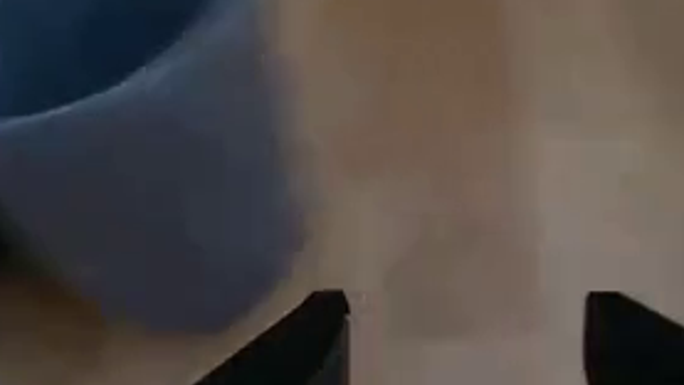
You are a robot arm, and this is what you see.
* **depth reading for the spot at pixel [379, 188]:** 25.2 cm.
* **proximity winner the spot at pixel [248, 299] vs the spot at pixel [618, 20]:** The spot at pixel [248, 299].
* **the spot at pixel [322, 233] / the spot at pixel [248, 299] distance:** 3.3 cm.
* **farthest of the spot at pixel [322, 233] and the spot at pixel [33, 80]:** The spot at pixel [322, 233].
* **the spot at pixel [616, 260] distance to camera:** 22.0 cm.
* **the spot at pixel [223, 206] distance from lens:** 18.8 cm.
